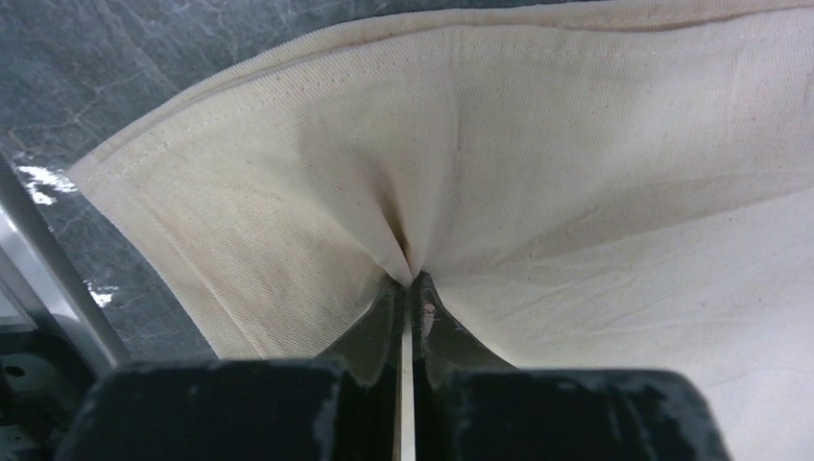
(1) Is the cloth @ 546,153 at a distance of less than 16 cm from the tips of the gripper fingers? Yes or no?
Solution: Yes.
